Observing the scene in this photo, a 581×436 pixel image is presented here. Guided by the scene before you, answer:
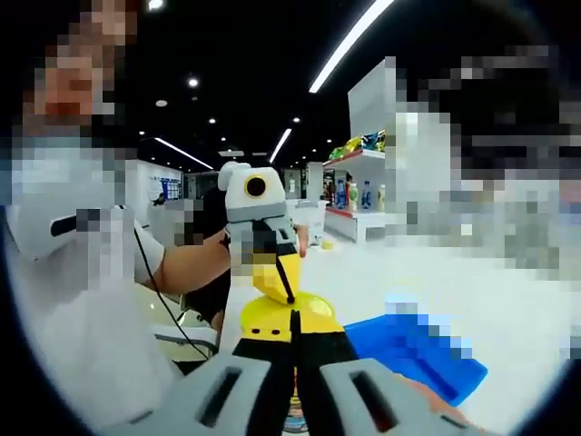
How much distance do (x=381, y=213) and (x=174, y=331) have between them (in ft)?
3.803

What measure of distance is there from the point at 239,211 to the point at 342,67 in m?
3.001

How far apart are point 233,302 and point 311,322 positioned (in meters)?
0.464

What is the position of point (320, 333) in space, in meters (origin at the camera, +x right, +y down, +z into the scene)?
(0.009, 0.053, 0.078)

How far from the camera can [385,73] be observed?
1011mm

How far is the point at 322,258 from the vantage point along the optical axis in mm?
847

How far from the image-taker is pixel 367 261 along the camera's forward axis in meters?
0.791

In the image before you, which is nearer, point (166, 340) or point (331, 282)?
point (166, 340)

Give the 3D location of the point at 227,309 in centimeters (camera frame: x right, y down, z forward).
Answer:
(-19.3, 23.5, 44.2)

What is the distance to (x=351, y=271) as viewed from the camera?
0.691 m

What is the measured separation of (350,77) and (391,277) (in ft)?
10.030

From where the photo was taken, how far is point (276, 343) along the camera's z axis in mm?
68

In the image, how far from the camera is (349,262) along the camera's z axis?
2.548ft

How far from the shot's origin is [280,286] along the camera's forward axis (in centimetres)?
16.6

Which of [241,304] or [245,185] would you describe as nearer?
[245,185]

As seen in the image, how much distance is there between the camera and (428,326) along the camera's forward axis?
0.237 meters

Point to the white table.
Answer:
(508, 300)

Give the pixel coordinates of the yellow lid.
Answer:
(318, 305)

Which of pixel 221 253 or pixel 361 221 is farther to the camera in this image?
pixel 361 221
